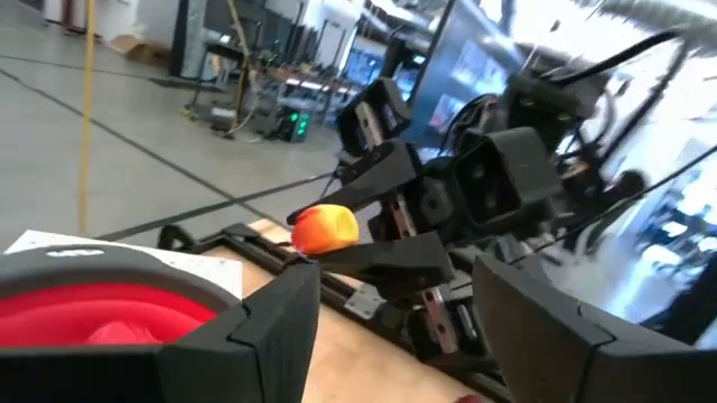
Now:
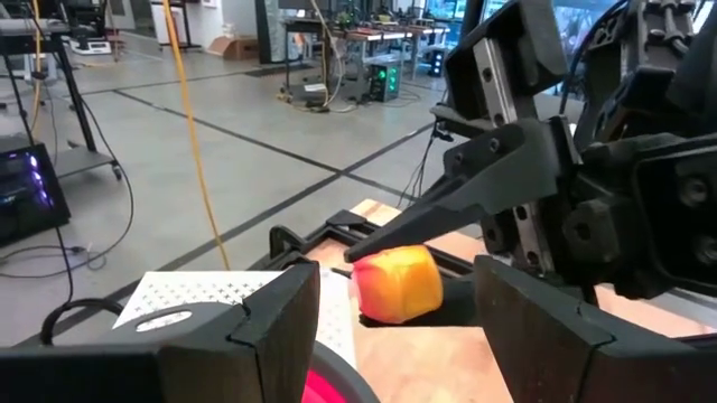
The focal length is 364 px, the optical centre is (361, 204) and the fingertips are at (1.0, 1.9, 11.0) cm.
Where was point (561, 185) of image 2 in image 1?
[416, 176]
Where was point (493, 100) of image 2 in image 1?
[370, 138]
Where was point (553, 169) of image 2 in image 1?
[410, 167]
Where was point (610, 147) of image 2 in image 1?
[439, 161]
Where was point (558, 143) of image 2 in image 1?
[411, 155]
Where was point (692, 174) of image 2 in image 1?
[477, 162]
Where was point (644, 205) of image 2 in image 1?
[458, 182]
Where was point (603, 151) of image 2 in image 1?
[436, 163]
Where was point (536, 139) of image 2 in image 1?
[399, 148]
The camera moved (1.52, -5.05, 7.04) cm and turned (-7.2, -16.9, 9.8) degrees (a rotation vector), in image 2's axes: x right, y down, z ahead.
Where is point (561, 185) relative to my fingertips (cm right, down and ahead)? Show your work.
Match in image 1: (416, 176)
Lens distortion: small
With the camera's turn undone = (416, 176) rotated by (7.2, 16.9, -9.8) degrees = (526, 104)
Parallax in y = 104 − 185 = -81 px
Pixels from centre = 104 − 204 = -100 px
Depth = (focal length × move down − pixels from centre × move ahead) / parallax = (364 × (-5.05) − (-100) × 7.04) / (-81) = (-1838.2 − (-704)) / (-81) = -1134.2 / (-81) = 14.0 cm
Right of the camera = (x − centre x) × depth / focal length = (561 − 361) × 14.0 / 364 = 7.7 cm
Down from the camera = (y − centre y) × depth / focal length = (185 − 204) × 14.0 / 364 = -0.7 cm
From the fingertips = (right, down, depth) − fingertips = (7.7, -0.7, 14.0) − (1.0, 1.9, 11.0) = (6.7, -2.6, 3.0) cm
Between the fingers? no
